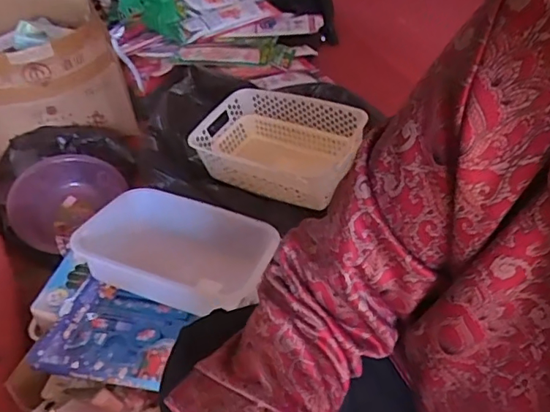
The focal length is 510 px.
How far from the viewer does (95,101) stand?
4.155 ft

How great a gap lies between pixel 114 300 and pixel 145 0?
3.972 feet

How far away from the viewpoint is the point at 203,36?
1559mm

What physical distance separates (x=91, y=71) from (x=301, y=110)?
55.3 centimetres

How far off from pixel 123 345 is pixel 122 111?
2.621ft

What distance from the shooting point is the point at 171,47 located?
1.558m

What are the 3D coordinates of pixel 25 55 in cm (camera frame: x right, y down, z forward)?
(-52.6, -31.7, 106.7)

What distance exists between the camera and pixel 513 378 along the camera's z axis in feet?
0.802

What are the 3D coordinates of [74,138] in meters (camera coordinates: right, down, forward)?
(-0.471, -0.159, 1.193)

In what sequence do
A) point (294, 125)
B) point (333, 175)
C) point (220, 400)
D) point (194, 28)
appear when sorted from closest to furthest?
point (220, 400) → point (333, 175) → point (294, 125) → point (194, 28)

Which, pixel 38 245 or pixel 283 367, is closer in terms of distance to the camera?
pixel 283 367

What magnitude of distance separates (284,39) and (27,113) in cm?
77.5

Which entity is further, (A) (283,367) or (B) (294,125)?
(B) (294,125)

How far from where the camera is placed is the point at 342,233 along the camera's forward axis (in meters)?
0.284

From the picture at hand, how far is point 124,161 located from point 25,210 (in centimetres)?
25.0

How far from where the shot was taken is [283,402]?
28.2 cm

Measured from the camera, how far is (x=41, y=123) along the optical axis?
47.81 inches

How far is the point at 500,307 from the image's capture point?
0.236 metres

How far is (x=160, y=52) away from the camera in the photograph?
5.068 feet

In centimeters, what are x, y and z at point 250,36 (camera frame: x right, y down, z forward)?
(-7.6, -52.5, 157.0)

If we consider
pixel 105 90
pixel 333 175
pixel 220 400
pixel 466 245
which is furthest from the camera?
pixel 105 90

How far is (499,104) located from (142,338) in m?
0.637
